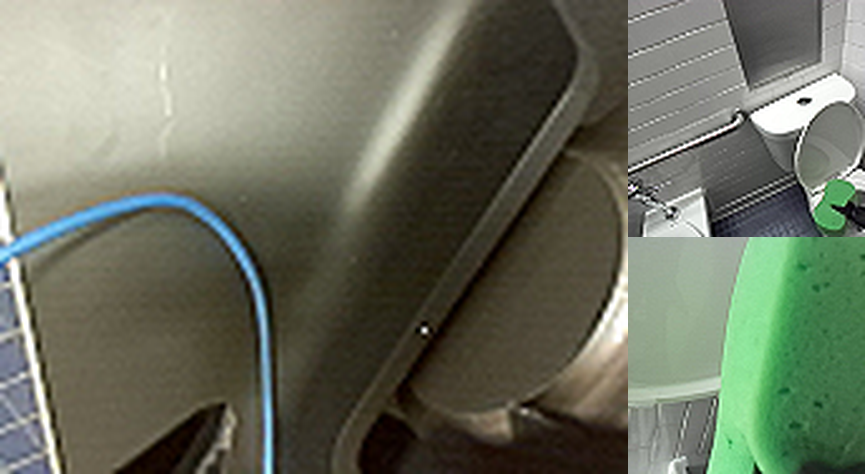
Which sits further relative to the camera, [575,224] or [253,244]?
[253,244]

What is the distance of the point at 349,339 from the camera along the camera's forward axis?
174 mm

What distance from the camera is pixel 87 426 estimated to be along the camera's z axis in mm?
171

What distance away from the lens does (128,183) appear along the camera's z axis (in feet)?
0.510

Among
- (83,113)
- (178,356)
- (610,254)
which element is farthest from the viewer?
(178,356)

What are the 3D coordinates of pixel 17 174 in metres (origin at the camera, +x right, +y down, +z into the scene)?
(-0.098, -0.021, 0.144)

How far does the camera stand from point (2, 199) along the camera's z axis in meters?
0.144

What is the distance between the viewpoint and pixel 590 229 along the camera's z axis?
13.2cm

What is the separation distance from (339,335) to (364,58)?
106mm

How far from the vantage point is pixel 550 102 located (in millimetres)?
148

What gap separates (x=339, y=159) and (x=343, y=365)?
0.079 m

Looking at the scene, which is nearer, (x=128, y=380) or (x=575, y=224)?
(x=575, y=224)

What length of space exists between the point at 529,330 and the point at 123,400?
14.8 cm

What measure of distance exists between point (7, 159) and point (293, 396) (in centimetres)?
13.6

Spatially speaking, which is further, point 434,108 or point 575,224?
point 434,108

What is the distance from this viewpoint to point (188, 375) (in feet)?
0.578

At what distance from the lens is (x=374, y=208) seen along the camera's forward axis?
17.8 centimetres

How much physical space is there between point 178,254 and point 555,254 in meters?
0.126

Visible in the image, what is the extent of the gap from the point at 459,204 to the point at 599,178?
41mm

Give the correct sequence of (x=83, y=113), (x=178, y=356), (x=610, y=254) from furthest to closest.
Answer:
(x=178, y=356) → (x=83, y=113) → (x=610, y=254)

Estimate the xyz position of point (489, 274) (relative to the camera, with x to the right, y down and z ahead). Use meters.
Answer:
(0.061, 0.013, 0.159)

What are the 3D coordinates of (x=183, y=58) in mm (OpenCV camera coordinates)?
(-45, -61, 154)

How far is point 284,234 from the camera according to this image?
0.573 ft
